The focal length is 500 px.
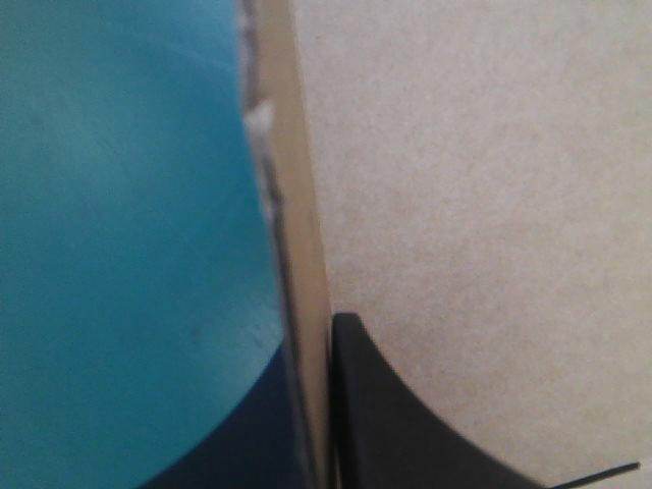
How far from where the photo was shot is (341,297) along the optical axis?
0.821 ft

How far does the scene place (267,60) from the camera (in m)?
0.239

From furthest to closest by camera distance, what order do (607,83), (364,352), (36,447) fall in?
(36,447)
(607,83)
(364,352)

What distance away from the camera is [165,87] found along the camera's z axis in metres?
0.250

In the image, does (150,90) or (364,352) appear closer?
(364,352)

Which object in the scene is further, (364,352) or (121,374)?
(121,374)

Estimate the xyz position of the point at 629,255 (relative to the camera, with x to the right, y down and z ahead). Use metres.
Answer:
(0.133, 0.015, 0.220)

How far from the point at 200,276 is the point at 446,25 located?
0.558 ft

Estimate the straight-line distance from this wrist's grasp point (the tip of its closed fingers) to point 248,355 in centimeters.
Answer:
15.7

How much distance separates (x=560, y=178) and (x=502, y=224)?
31 mm

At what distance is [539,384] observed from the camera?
236 millimetres

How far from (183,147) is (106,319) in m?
0.108

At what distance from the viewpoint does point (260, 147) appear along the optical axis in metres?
0.245

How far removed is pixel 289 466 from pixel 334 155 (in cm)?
18.8

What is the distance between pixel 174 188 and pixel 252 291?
6.6 centimetres

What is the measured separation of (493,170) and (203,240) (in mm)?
146

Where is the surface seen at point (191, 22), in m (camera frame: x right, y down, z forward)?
(-0.062, -0.093, 0.241)

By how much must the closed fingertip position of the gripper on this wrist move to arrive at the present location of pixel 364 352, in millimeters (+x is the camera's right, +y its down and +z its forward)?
(6, -6, -24)

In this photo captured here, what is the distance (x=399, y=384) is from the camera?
8.6cm

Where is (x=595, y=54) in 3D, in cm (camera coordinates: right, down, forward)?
(11.4, -6.9, 21.2)

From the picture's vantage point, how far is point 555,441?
238 mm

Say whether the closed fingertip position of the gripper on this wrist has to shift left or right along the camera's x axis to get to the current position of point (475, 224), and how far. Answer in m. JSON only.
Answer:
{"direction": "right", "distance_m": 0.069}

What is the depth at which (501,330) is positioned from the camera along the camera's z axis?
236mm

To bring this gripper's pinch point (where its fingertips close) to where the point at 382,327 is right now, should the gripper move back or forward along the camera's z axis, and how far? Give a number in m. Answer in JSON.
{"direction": "forward", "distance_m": 0.128}

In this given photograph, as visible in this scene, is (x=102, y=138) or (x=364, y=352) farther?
(x=102, y=138)

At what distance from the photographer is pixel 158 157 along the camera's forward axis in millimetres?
257

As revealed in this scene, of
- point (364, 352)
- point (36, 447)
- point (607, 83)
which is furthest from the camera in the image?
point (36, 447)
